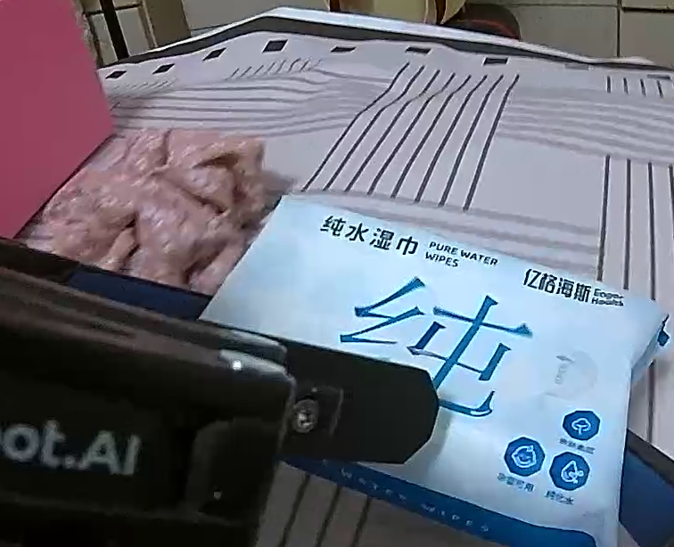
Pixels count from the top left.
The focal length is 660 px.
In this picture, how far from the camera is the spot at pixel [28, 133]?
12.7 inches.
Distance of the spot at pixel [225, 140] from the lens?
10.8 inches.
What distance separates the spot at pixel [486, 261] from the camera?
6.5 inches.
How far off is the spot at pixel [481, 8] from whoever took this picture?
33.7 inches.
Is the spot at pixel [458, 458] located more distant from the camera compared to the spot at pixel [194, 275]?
No.
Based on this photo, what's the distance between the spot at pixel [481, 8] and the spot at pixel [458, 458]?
33.4 inches.
